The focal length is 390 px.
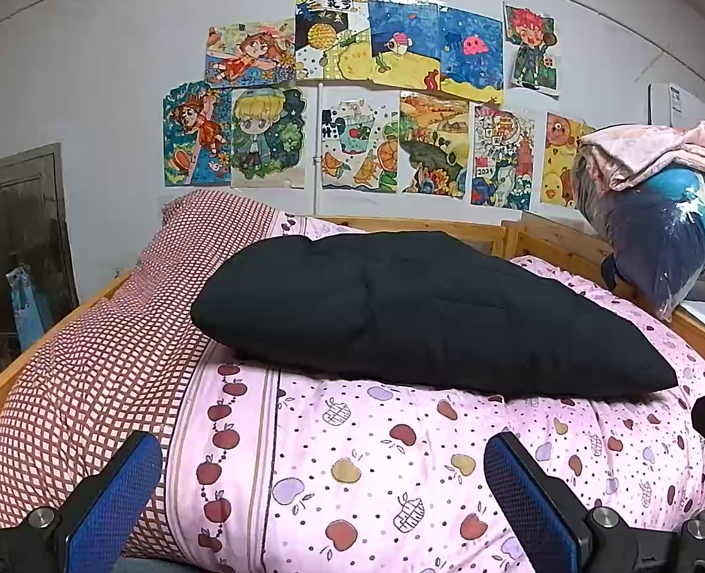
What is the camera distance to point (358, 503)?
20.1cm

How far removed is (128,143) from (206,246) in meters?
0.929

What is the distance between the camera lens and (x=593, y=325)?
1.081 ft

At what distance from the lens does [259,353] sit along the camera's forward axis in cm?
29.0

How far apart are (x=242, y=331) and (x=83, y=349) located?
7.20 inches

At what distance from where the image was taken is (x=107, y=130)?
1.142m

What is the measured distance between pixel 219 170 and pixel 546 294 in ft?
3.841

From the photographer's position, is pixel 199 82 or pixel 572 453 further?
pixel 199 82

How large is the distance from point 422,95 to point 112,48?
1151 millimetres

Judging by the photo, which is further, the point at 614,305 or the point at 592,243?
the point at 592,243

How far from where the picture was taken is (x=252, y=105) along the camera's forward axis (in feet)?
3.846

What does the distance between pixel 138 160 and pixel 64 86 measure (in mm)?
510

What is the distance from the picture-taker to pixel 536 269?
2.674 ft

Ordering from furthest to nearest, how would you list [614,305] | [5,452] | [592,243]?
[592,243] > [614,305] > [5,452]

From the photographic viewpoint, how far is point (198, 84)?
1.128 metres

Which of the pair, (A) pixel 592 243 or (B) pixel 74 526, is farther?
(A) pixel 592 243

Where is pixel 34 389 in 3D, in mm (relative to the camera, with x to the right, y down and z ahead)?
(-281, 85, 248)

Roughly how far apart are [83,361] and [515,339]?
0.380 meters

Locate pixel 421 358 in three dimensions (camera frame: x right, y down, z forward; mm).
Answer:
(53, 54, 291)

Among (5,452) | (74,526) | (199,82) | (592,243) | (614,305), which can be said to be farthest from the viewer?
(199,82)

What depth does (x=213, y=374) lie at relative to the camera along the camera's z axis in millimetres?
284

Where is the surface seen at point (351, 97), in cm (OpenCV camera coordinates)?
(0.7, -63.6, 118.9)

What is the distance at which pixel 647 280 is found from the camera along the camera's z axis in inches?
24.20
